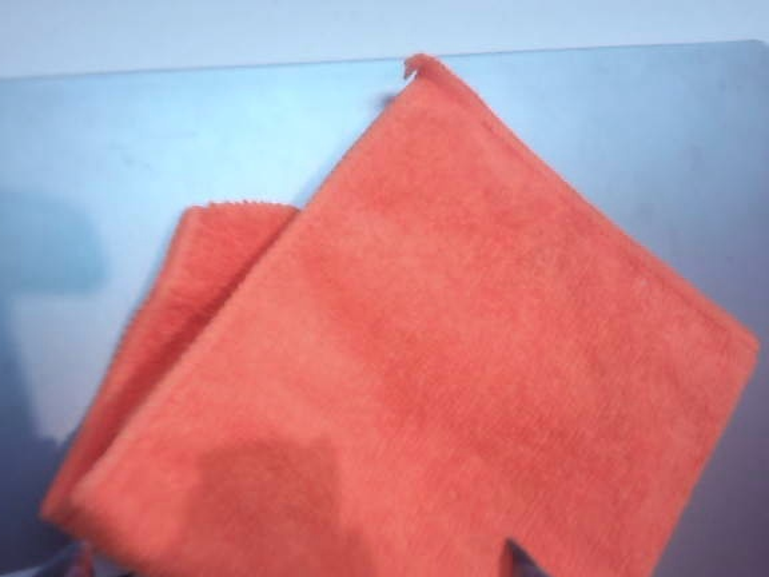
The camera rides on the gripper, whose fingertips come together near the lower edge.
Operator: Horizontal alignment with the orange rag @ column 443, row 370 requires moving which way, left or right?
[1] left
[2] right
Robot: [2]
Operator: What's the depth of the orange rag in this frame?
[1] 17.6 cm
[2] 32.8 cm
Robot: [1]
